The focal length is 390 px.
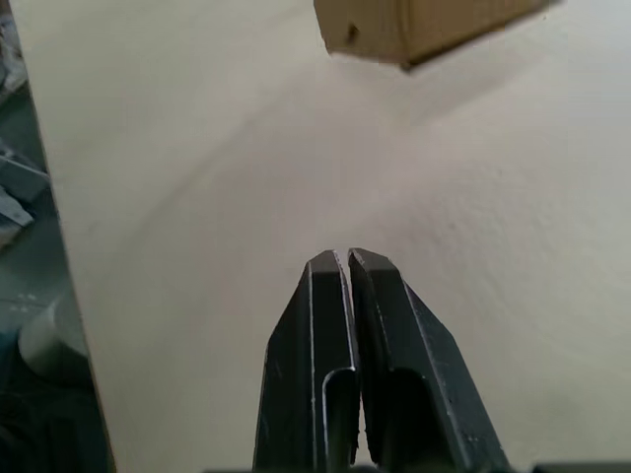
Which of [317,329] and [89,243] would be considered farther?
[89,243]

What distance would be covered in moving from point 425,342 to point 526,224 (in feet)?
0.345

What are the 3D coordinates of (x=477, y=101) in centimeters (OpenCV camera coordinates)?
(7.5, -6.4, 17.7)

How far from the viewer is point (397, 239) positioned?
0.155 metres

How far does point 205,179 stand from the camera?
0.670 feet

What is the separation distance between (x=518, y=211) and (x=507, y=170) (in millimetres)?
20

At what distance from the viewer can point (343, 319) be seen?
69mm

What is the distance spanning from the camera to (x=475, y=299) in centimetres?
13.8

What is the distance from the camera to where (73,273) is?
0.195m

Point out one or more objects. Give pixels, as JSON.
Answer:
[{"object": "box", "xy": [424, 25]}]

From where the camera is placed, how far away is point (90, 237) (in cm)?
20.6

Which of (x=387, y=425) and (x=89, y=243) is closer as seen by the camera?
(x=387, y=425)

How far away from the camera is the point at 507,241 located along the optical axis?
14.5cm

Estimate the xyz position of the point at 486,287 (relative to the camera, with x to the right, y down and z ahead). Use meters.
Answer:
(0.062, 0.019, 0.139)

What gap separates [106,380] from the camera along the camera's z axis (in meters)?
0.161

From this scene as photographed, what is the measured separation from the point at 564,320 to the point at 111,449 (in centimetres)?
17.4

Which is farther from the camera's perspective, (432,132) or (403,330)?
(432,132)

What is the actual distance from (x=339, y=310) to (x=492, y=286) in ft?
0.299
